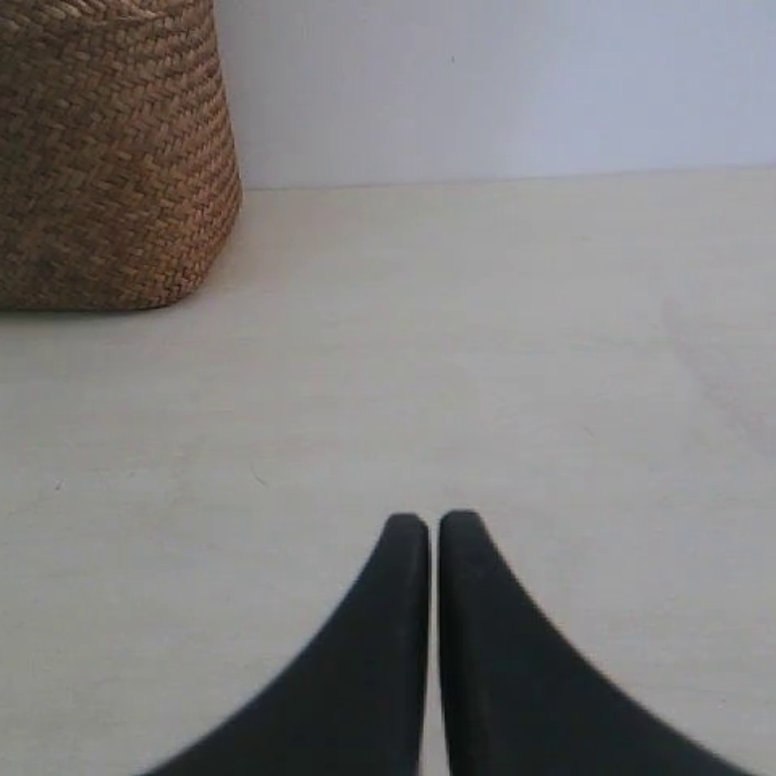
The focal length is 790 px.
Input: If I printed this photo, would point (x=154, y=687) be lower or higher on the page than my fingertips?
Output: lower
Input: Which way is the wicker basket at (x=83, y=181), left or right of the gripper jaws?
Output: left
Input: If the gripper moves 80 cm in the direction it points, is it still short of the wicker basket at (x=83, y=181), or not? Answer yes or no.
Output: no
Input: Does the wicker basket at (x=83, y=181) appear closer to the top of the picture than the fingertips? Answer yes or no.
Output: yes
